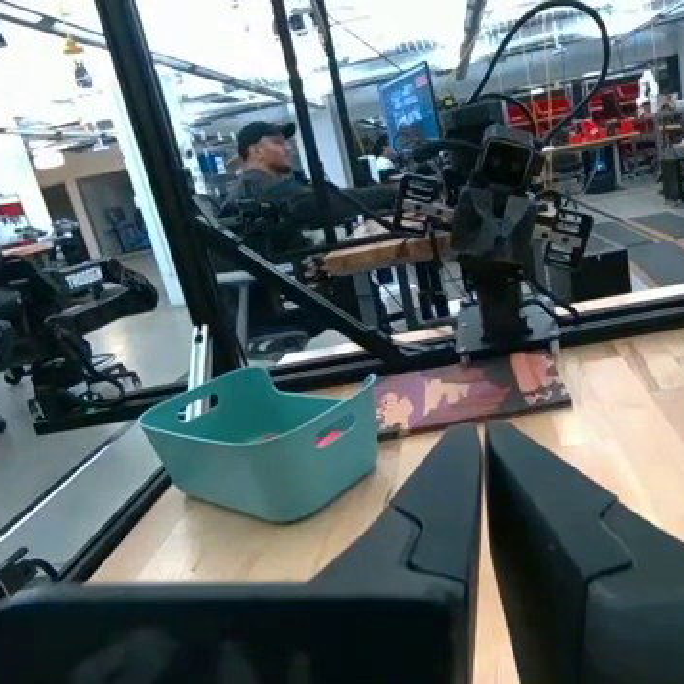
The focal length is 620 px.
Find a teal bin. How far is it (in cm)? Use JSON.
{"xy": [276, 449], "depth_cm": 46.7}
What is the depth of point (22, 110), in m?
4.369
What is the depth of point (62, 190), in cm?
454.1
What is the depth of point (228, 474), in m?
0.485
